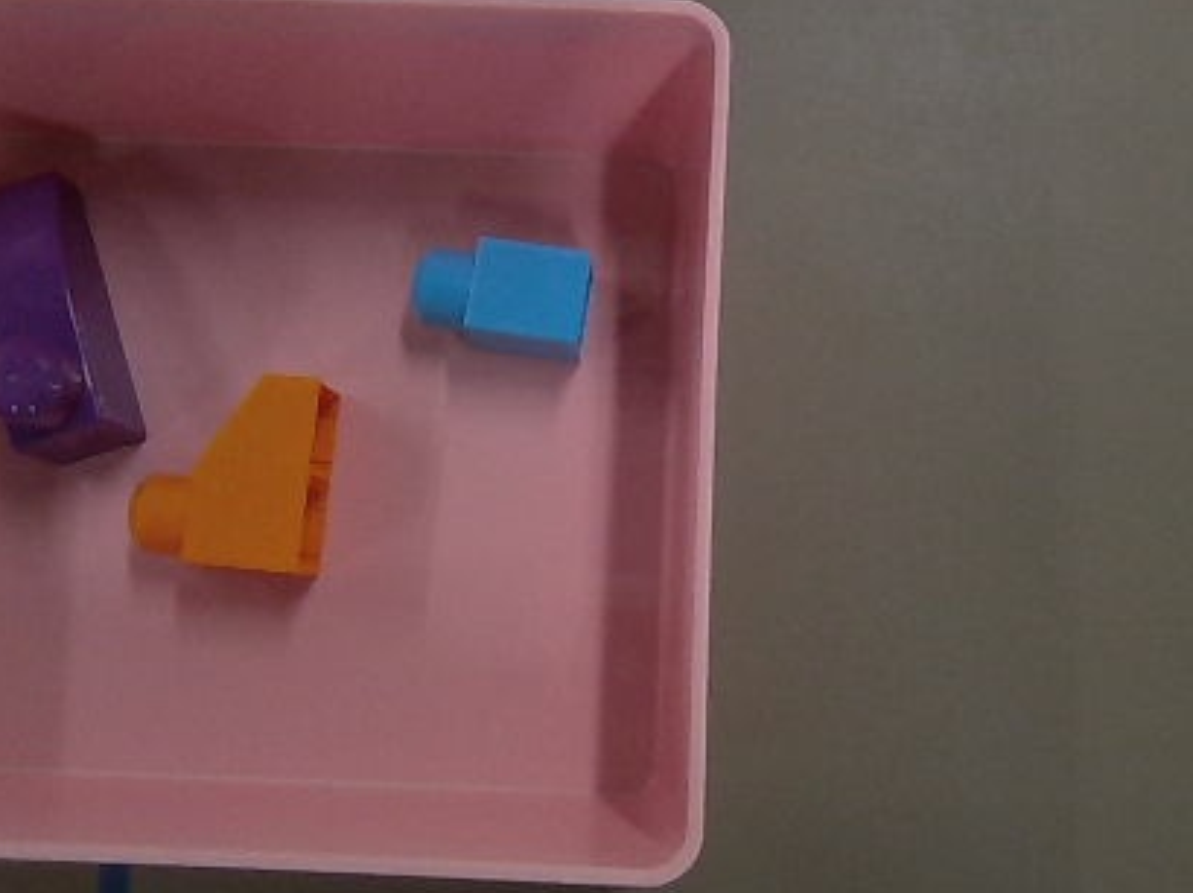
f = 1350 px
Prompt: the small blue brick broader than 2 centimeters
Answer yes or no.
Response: Yes.

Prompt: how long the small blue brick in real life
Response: 5.8 centimeters.

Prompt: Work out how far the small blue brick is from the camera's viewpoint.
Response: 43.8 centimeters.

